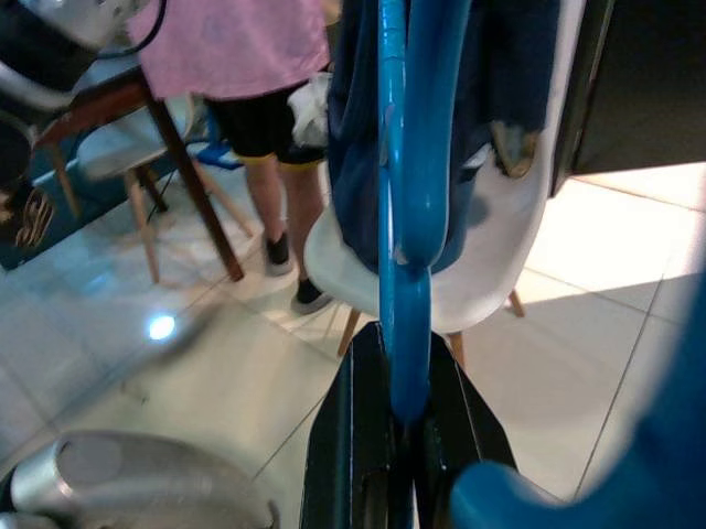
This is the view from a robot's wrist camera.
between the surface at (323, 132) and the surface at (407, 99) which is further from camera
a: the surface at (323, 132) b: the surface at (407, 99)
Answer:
a
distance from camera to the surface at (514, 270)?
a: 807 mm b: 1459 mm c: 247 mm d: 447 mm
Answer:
a
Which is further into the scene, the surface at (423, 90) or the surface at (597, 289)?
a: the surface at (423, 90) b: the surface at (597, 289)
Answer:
b
